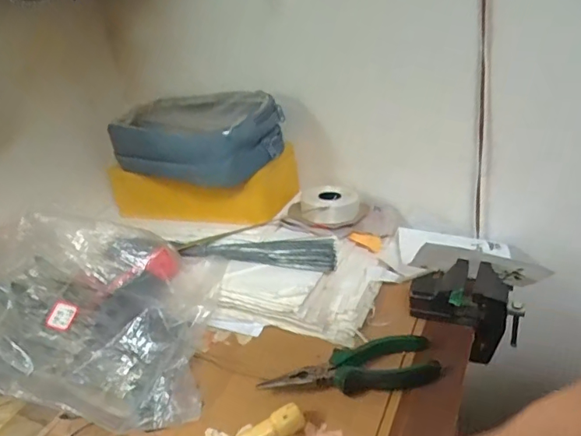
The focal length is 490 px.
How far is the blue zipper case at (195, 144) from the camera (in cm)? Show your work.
Edge pixels: (113, 150), (282, 134)
Real span across the line of sight ≈ 21.1 cm
Span in pixels = √((282 − 113)² + (150 − 134)²) = 170 px
Depth = focal length × real span ÷ span in pixels = 490 × 21.1 ÷ 170 = 60.8 cm
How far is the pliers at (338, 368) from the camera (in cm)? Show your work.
Edge pixels: (255, 385), (442, 366)
Real span across the line of sight ≈ 17.1 cm
Span in pixels = √((442 − 255)² + (385 − 366)²) = 188 px
Depth = focal length × real span ÷ span in pixels = 490 × 17.1 ÷ 188 = 44.6 cm
